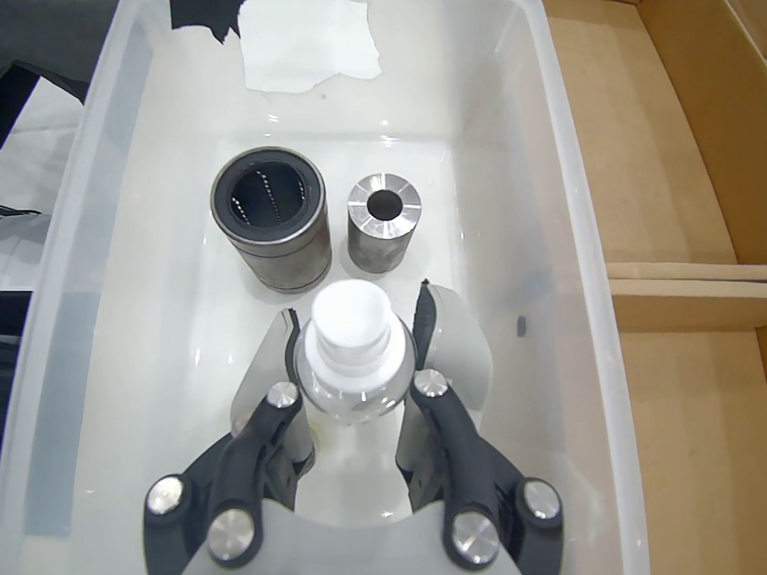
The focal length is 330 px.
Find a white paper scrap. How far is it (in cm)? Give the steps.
Pixel: (311, 40)
Edge pixels: (240, 48), (370, 32)
Apparent span = √((370 - 240)² + (48 - 32)²) = 131 px
Real span ≈ 7.1 cm
Distance = focal length · real span / apparent span = 330 · 7.1 / 131 = 17.9 cm
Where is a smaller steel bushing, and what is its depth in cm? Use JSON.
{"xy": [385, 219], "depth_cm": 17.9}
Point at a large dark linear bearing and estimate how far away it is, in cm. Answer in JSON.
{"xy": [273, 228], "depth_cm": 14.1}
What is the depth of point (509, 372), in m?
0.162
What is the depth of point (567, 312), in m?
0.120
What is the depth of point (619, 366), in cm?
10.3
